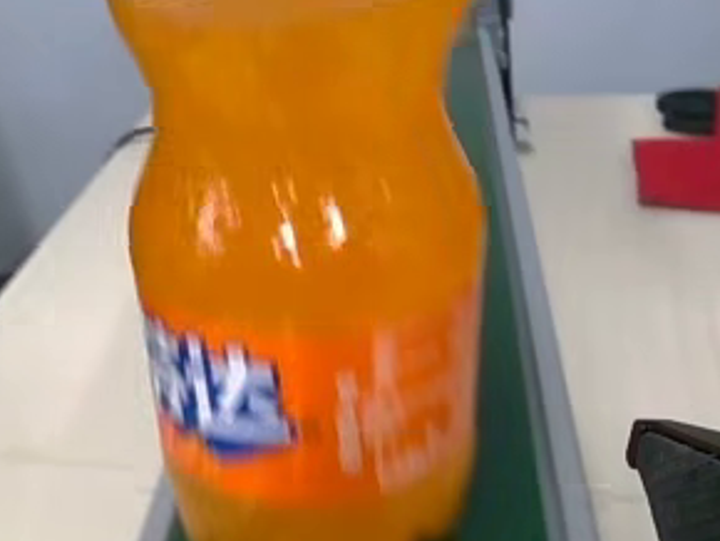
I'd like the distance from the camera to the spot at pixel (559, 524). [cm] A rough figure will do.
Close to 20cm.

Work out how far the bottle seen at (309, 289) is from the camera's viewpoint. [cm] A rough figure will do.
Around 16cm.

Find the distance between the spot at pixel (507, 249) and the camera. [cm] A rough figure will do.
Its depth is about 32cm.

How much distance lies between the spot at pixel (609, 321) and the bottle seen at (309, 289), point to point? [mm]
Estimated: 284mm.

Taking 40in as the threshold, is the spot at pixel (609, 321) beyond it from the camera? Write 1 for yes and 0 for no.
0

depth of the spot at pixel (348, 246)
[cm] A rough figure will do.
About 16cm.

